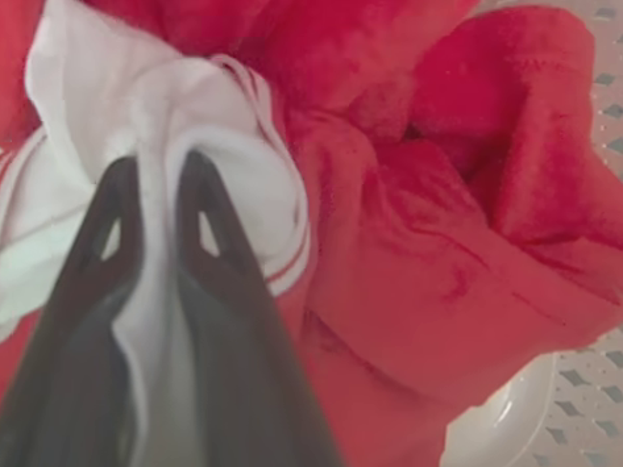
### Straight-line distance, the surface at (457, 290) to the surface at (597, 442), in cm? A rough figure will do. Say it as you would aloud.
Eleven centimetres.

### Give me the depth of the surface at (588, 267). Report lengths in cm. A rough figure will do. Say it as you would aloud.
Twenty-two centimetres.

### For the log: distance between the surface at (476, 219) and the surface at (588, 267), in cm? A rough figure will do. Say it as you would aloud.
Four centimetres.

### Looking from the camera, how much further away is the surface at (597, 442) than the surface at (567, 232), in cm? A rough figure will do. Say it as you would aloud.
Five centimetres.

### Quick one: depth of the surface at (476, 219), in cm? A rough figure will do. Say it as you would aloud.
Twenty-one centimetres.

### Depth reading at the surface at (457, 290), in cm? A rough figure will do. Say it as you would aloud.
Twenty centimetres.

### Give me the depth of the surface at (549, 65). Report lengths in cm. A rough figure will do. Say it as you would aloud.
Twenty centimetres.

